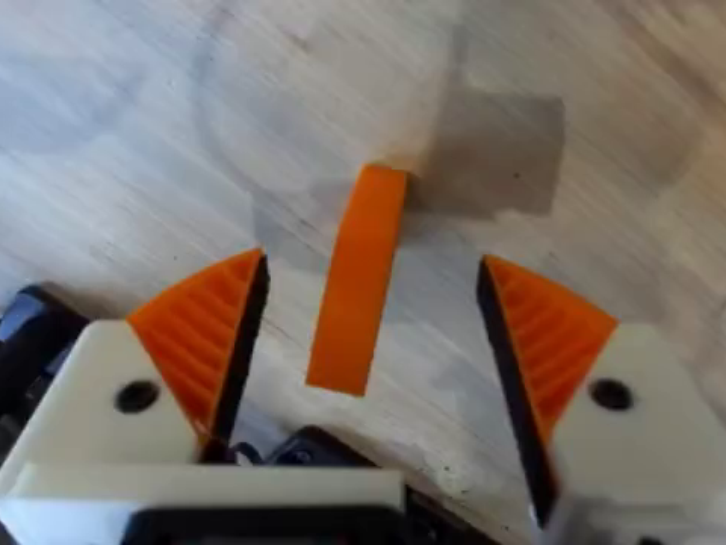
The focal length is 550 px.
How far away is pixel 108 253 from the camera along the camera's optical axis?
10.85 inches

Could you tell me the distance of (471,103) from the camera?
8.14 inches

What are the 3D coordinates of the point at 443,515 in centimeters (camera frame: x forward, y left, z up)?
(34.0, -4.9, -14.8)

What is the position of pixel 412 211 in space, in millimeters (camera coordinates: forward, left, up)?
(235, -21, 26)

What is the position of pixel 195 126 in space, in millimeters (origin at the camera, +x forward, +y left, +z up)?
(230, 70, 61)

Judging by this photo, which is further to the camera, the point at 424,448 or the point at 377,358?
the point at 424,448

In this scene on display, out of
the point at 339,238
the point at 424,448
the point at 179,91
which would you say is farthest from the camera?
the point at 424,448

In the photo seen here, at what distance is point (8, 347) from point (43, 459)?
0.183 m

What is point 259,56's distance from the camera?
21.0 cm

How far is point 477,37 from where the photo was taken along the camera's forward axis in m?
0.194

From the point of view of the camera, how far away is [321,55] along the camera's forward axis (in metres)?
0.206

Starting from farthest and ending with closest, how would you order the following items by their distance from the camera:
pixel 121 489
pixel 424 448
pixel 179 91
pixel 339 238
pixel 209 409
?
pixel 424 448
pixel 179 91
pixel 339 238
pixel 209 409
pixel 121 489

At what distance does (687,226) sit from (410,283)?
11.5 cm

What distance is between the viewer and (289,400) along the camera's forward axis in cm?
31.2

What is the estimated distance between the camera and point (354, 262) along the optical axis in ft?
0.589

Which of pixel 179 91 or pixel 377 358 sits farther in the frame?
pixel 377 358

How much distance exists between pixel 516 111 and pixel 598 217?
2.20 inches

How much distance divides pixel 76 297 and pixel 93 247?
0.038 metres

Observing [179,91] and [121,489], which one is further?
[179,91]

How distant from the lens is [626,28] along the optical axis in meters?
0.185

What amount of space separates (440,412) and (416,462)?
0.146 feet

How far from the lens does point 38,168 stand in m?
0.255

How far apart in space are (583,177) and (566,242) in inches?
1.15
